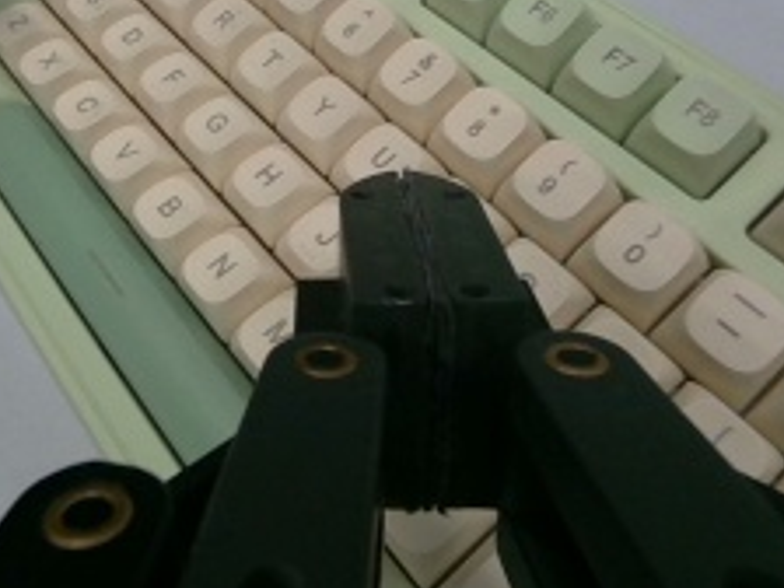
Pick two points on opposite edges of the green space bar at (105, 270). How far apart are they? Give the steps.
Physical span: about 1.8 cm
Opposite edges: (68, 296), (141, 247)
Span in the image = sqrt((141 - 68)^2 + (296 - 247)^2) = 88 px
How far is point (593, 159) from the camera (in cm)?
14.1
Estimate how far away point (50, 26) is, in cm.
19.5
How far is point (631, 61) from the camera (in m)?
0.15
